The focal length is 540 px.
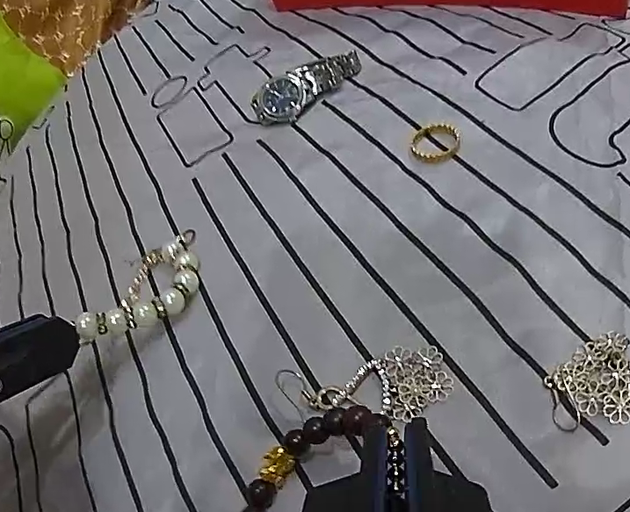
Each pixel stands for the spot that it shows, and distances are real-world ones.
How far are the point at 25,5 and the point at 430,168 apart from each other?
52.4cm

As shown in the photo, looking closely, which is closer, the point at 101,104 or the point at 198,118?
the point at 198,118

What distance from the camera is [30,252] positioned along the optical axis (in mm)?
285

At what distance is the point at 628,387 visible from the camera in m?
0.129

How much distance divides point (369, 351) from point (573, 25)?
199 mm

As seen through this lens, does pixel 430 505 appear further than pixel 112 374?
No

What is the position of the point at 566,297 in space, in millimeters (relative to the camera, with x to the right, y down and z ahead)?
(77, 12, 155)

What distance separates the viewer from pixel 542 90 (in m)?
0.215

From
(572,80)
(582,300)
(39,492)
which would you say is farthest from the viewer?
(572,80)

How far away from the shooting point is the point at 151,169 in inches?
11.17

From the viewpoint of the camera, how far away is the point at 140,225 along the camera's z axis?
256 mm

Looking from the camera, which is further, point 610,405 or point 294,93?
point 294,93

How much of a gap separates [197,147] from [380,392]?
17.4 cm

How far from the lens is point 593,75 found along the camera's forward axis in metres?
0.210

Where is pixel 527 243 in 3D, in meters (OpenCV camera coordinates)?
(0.070, -0.005, 0.172)

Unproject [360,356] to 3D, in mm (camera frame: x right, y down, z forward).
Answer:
(14, 32, 170)

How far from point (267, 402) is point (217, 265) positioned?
0.224 feet

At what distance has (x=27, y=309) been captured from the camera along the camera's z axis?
0.254 m

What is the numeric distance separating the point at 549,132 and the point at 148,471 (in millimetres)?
197

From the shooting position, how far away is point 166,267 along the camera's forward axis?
230 millimetres

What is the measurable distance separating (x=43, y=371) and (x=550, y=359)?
0.163 meters

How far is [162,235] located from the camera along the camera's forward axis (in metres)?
0.244

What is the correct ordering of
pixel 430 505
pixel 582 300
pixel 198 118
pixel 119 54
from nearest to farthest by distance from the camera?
pixel 430 505 → pixel 582 300 → pixel 198 118 → pixel 119 54
